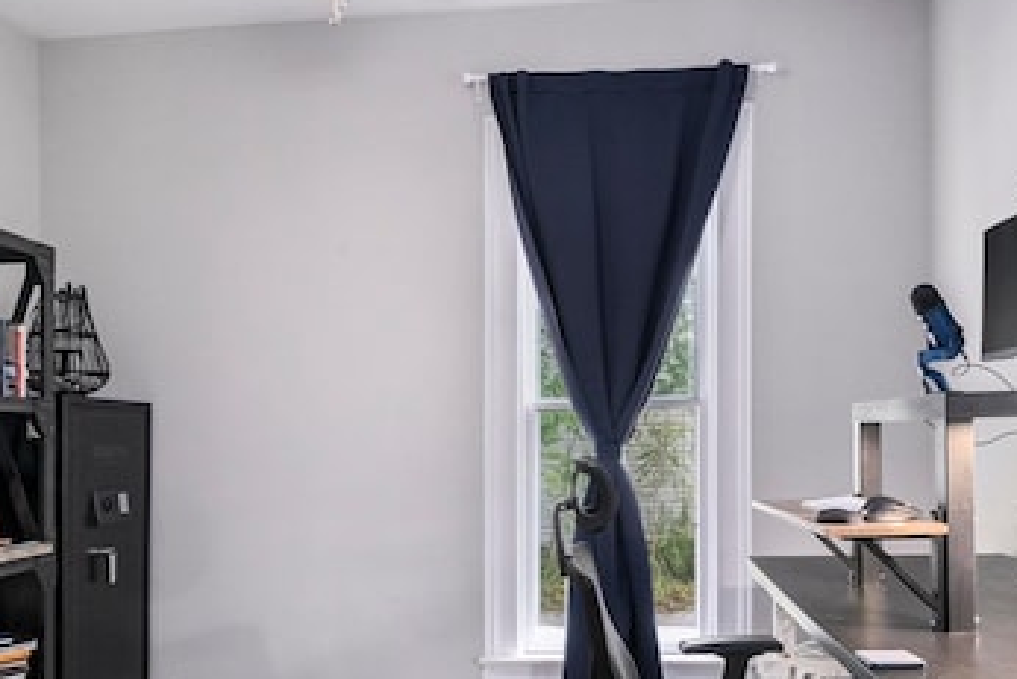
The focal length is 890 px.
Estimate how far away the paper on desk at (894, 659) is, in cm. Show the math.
Edge pixels: (859, 660), (924, 660)
Physical size across the view ≈ 9.7 cm
Size in pixels = 924 - 859 = 65 px
Distance from the camera = focal length · physical size / size in pixels = 890 · 9.7 / 65 = 132.8 cm
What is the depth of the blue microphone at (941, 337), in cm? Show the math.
Edge pixels: (933, 284), (945, 392)
Physical size across the view ≈ 29.0 cm
Size in pixels = √((945 - 933)² + (392 - 284)²) = 109 px
Distance from the camera = focal length · physical size / size in pixels = 890 · 29.0 / 109 = 236.8 cm
